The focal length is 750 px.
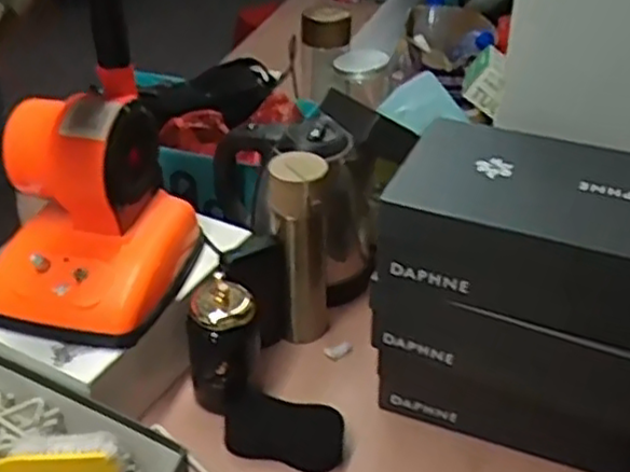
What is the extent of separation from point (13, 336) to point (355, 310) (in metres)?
0.40

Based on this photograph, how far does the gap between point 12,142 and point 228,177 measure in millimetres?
290

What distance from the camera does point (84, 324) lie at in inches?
29.18

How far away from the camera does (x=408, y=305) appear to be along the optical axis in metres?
0.72

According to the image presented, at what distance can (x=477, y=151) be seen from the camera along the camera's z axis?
699 mm

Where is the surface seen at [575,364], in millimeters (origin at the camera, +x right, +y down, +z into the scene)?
(231, 114, 668)

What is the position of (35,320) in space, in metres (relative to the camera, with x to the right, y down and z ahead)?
(-0.286, 0.087, 0.759)

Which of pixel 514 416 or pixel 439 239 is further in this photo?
pixel 514 416

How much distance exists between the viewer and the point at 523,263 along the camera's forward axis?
633 mm

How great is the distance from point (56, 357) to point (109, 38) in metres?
0.33

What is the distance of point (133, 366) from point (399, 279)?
31.3cm

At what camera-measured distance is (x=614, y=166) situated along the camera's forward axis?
0.71 metres

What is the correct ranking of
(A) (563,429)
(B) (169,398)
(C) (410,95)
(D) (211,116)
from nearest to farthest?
(A) (563,429) → (B) (169,398) → (D) (211,116) → (C) (410,95)

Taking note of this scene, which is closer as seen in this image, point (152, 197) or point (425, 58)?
point (152, 197)

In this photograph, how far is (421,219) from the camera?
65.4cm

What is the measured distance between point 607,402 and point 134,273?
471 millimetres

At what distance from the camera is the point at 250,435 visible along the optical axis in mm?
793

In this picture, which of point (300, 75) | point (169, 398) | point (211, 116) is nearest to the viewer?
point (169, 398)

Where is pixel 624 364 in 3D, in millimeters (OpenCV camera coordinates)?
(267, 111, 652)

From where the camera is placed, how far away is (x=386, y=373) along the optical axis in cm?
79.5

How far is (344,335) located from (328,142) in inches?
9.30

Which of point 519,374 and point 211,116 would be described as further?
point 211,116

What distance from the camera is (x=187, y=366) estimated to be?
833 millimetres
